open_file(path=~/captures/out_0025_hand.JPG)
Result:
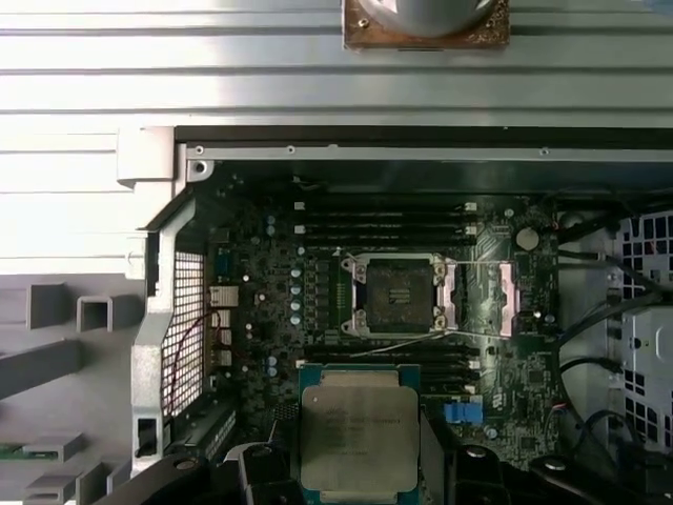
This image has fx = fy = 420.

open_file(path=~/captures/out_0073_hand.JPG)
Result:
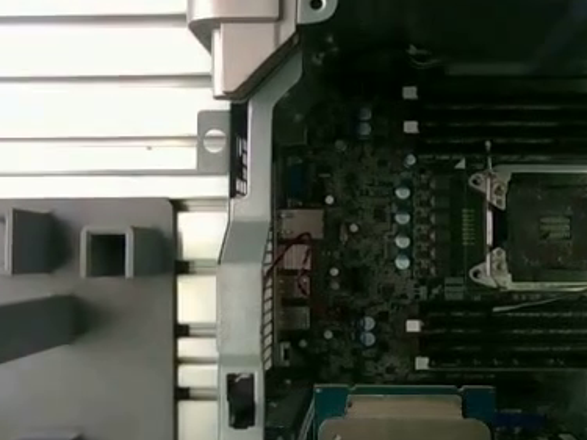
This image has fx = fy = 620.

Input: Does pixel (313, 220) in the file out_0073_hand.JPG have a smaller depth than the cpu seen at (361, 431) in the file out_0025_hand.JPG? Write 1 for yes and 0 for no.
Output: 0
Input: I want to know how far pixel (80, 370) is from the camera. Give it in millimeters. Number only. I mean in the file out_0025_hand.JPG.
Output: 385
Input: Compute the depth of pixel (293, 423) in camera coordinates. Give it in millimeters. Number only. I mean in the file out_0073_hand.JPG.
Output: 275
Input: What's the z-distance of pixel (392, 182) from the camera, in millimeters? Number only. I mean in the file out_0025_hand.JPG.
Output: 328
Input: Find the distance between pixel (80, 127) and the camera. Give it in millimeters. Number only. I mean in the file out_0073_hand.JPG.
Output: 417
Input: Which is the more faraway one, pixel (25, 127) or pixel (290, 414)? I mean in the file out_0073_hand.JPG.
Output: pixel (25, 127)
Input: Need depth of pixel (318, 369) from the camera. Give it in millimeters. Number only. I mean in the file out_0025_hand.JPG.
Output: 155
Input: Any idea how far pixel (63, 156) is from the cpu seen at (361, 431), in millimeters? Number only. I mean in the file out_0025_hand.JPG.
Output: 402
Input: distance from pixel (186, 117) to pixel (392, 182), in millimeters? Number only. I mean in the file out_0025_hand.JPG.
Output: 215
